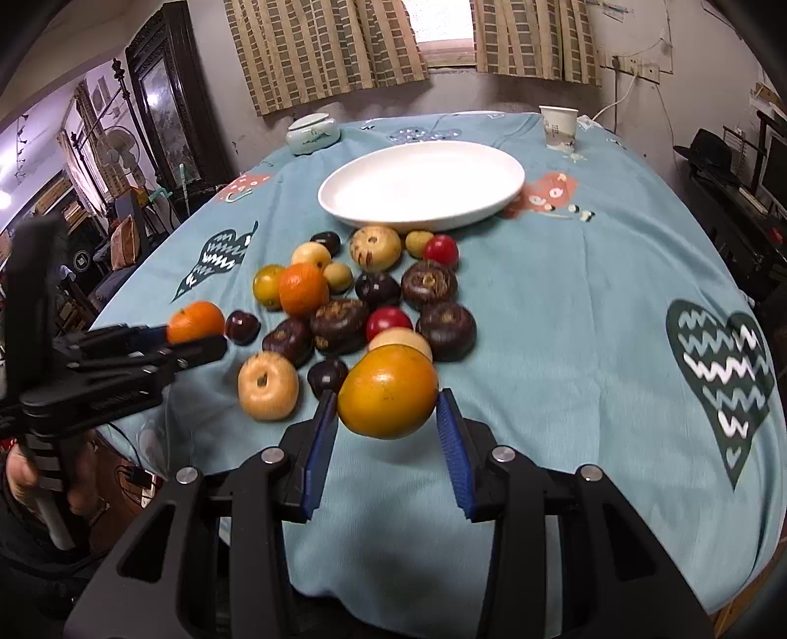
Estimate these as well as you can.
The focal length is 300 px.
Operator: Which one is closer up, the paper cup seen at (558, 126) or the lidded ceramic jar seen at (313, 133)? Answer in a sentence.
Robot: Of the lidded ceramic jar seen at (313, 133) and the paper cup seen at (558, 126), the one nearer the lens is the paper cup.
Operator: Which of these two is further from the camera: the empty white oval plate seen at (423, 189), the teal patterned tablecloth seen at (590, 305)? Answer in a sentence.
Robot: Of the empty white oval plate seen at (423, 189) and the teal patterned tablecloth seen at (590, 305), the one farther from the camera is the empty white oval plate.
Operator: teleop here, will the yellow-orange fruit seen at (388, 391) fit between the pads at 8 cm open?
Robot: Yes
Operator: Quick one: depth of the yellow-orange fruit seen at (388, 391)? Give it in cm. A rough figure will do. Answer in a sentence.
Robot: The distance between the lens and the yellow-orange fruit seen at (388, 391) is 11 cm.
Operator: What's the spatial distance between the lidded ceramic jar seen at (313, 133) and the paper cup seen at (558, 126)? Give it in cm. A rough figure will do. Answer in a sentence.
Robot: The lidded ceramic jar seen at (313, 133) and the paper cup seen at (558, 126) sit about 53 cm from each other.
